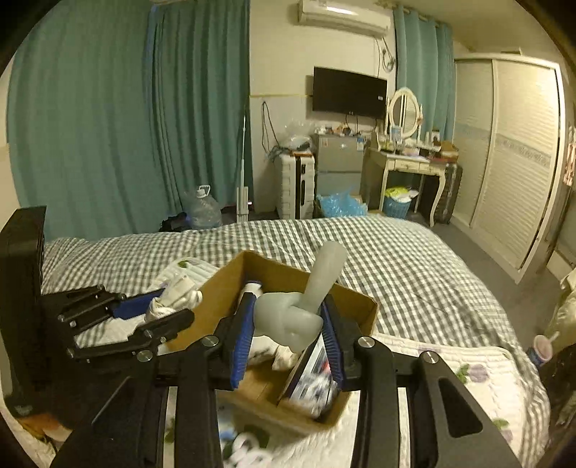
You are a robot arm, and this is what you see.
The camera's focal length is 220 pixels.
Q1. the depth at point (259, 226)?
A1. About 58 cm

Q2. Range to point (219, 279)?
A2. About 30 cm

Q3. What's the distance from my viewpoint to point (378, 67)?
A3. About 152 cm

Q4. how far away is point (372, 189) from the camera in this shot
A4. About 193 cm

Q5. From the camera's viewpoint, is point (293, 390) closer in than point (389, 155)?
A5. Yes

